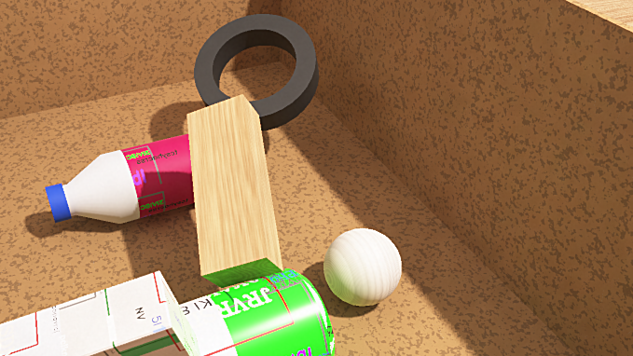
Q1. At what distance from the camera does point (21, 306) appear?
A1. Close to 435 mm.

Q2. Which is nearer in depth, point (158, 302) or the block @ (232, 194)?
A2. point (158, 302)

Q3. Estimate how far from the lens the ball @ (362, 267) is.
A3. About 423 mm from the camera.

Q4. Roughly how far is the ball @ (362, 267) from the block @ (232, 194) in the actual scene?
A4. 104 mm or so.

